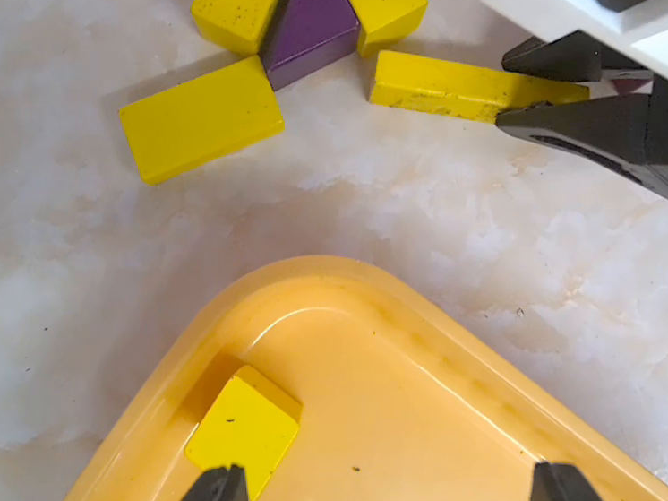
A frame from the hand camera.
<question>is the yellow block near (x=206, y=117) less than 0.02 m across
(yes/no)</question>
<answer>No</answer>
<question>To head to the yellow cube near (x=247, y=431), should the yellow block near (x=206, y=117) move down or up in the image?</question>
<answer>Down</answer>
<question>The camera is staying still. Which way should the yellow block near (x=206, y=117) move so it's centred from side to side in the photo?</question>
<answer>Right</answer>
